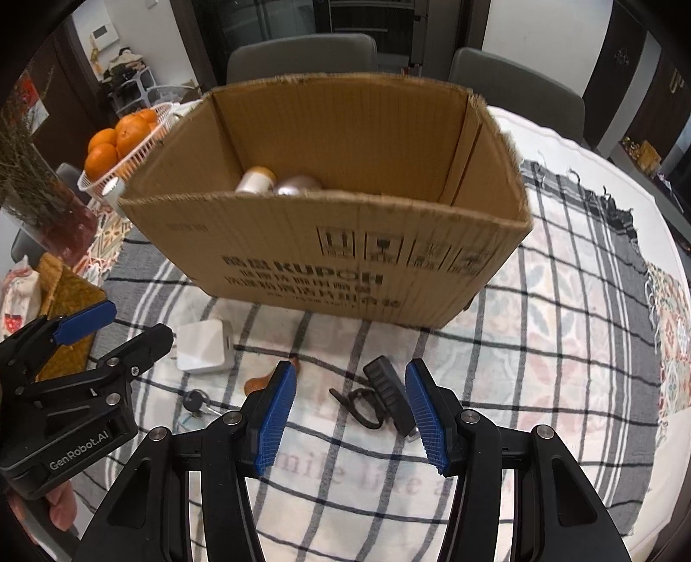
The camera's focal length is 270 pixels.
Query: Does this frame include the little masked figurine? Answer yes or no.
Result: no
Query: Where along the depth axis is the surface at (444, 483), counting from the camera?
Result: 18 cm
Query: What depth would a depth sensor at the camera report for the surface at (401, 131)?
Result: 20 cm
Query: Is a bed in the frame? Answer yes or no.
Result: no
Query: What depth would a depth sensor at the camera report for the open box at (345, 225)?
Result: 11 cm
